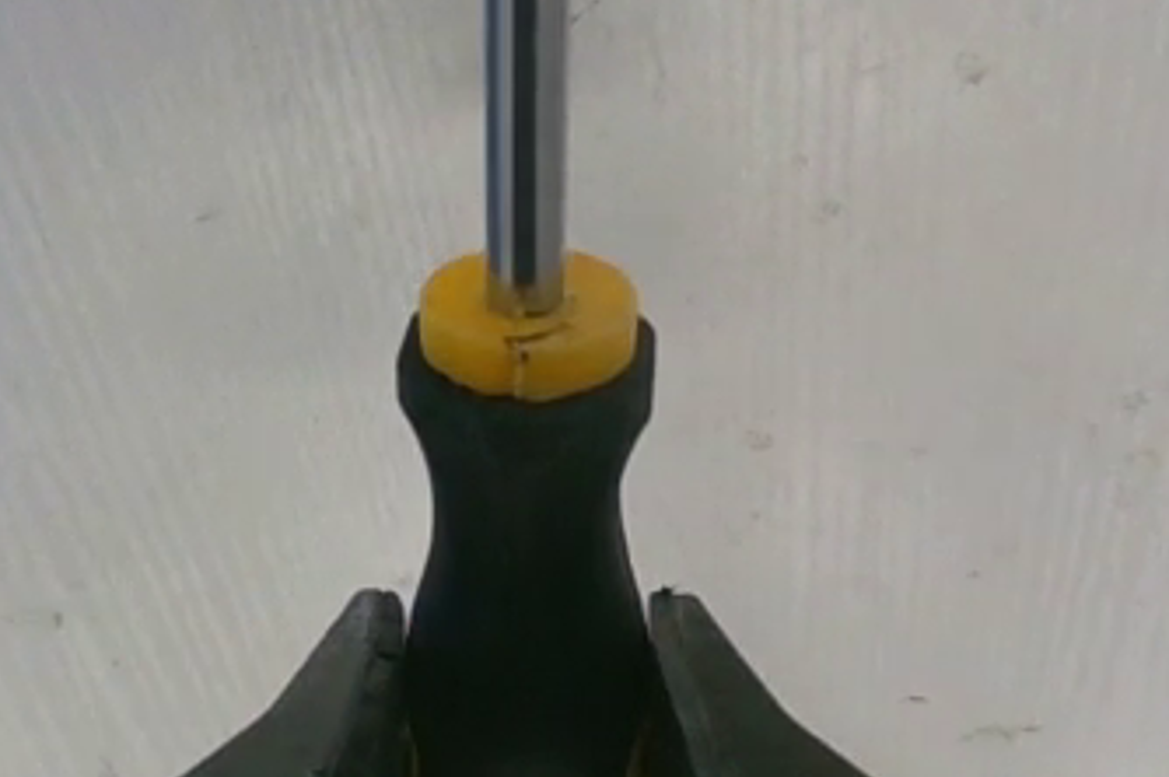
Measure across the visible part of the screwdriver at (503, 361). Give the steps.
True size ≈ 2.1 cm
Edge pixels: (400, 362), (652, 361)
Size in the image = √((652 - 400)² + (362 - 361)²) = 252 px
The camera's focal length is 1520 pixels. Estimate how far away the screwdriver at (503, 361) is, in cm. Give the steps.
Depth = focal length · true size / size in the image = 1520 · 2.1 / 252 = 12.7 cm
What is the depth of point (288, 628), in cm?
30.6
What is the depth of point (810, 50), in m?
0.234
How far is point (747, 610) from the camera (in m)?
0.310
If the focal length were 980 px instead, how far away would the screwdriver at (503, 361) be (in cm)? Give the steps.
Depth = focal length · true size / size in the image = 980 · 2.1 / 252 = 8.2 cm
